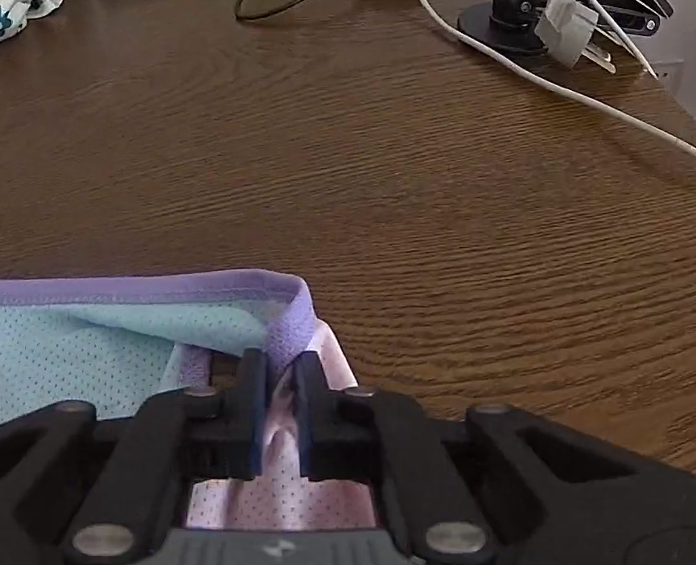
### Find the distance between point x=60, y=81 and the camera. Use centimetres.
31.1

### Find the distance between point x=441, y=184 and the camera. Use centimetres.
23.0

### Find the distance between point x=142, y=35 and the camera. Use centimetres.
33.8

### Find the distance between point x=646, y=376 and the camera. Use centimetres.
16.9

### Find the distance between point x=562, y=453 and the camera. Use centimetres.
8.0

